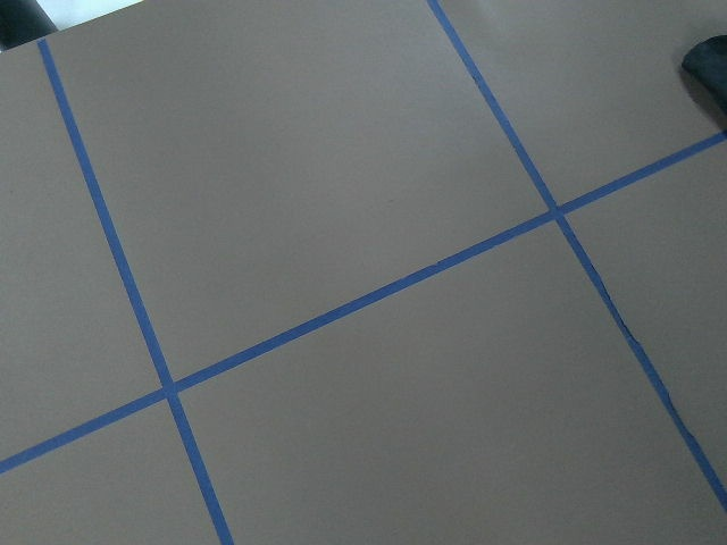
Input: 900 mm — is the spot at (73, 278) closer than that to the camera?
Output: Yes.
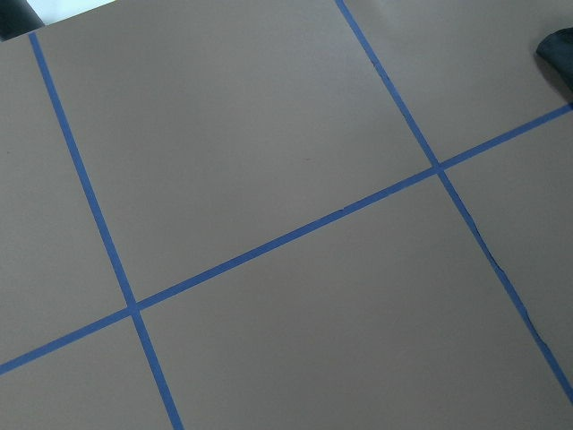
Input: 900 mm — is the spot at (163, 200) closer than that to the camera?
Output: Yes.
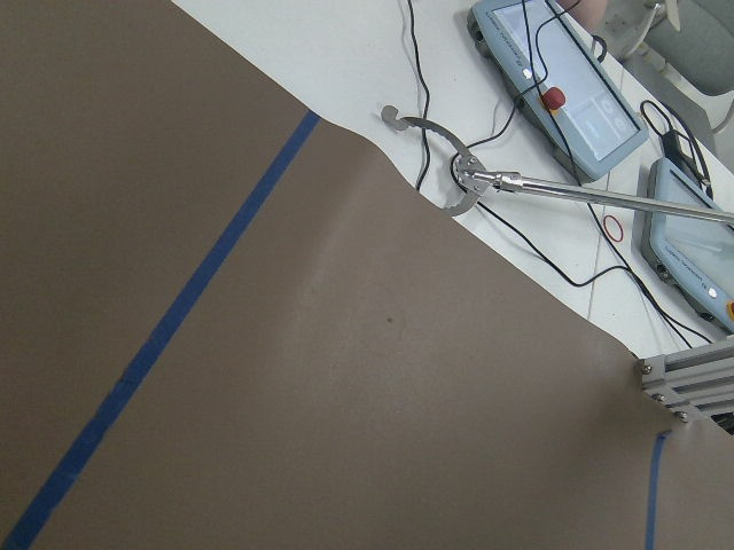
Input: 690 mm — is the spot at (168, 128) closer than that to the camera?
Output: Yes.
